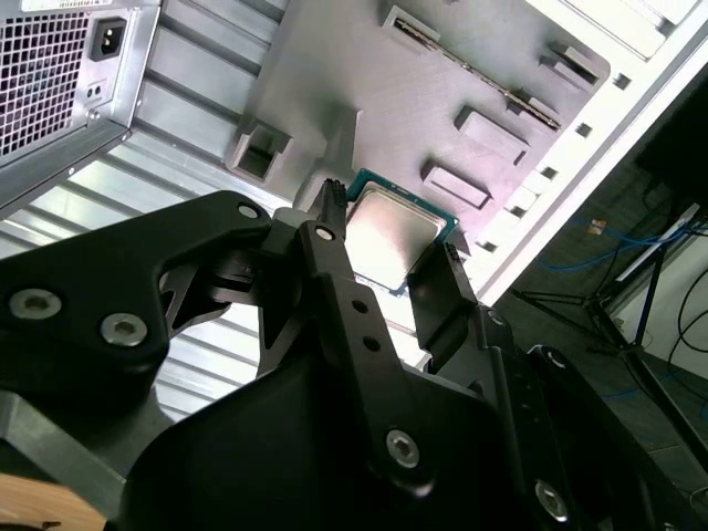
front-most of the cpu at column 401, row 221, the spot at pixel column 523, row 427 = spot at pixel column 523, row 427
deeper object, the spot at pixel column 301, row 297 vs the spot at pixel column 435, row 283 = spot at pixel column 435, row 283
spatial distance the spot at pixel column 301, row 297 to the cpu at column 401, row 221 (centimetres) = 6.0
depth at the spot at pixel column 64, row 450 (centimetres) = 6.1
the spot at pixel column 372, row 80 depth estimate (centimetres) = 31.3
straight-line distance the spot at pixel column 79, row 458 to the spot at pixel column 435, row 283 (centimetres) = 10.9
